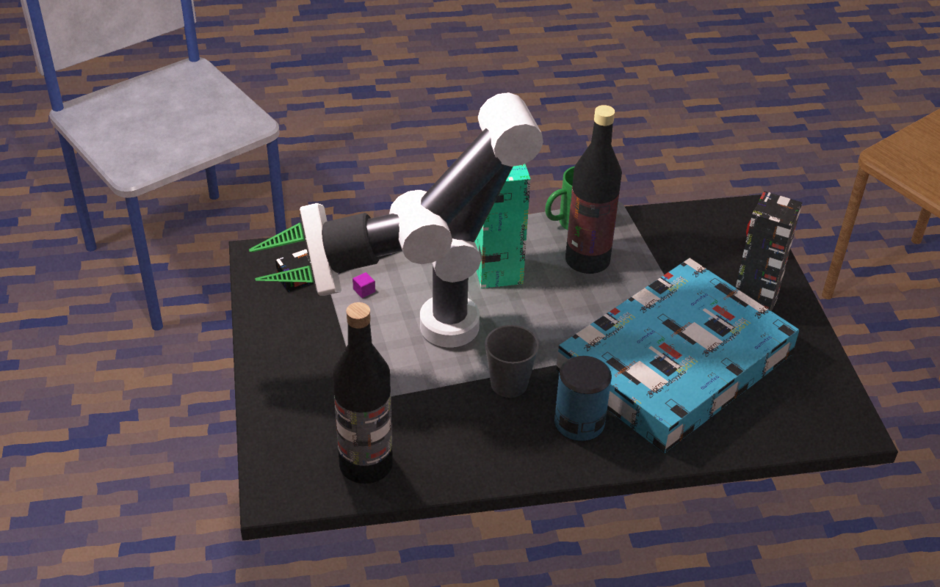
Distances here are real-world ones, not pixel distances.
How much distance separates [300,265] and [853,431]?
0.895 meters

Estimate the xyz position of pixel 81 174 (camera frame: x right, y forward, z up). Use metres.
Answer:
(-1.132, 3.684, 0.345)

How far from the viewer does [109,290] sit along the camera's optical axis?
3.328 m

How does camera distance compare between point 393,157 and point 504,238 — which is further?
point 393,157

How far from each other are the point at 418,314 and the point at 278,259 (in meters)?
0.248

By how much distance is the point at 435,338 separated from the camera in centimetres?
196.2

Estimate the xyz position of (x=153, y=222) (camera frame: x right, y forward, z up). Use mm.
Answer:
(-885, 3534, 198)

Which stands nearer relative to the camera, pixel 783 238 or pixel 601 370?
pixel 601 370

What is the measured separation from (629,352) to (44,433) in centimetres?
165.3

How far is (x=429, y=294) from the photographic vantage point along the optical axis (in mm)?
2061

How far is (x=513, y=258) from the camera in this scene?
204.1 cm

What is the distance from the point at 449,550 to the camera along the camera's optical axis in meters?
2.752

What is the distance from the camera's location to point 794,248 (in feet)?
11.544

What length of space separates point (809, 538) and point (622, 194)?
1.248 metres

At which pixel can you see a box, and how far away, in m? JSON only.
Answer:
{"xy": [767, 248], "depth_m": 1.941}

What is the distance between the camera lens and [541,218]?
221.0 centimetres

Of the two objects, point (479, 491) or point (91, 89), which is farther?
point (91, 89)

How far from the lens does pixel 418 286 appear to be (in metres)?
2.074
